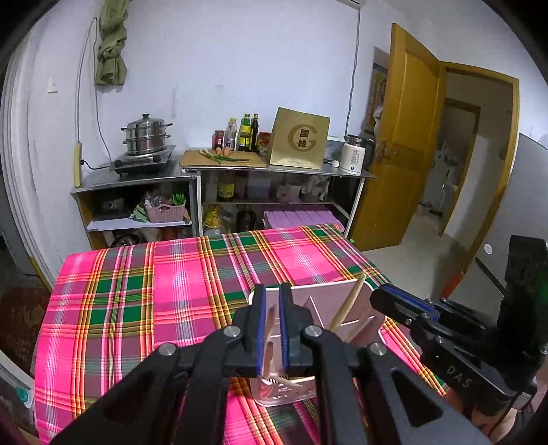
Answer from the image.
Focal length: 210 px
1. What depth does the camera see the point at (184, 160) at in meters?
0.974 m
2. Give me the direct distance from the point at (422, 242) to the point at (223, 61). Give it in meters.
2.713 m
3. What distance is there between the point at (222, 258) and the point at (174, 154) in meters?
1.060 m
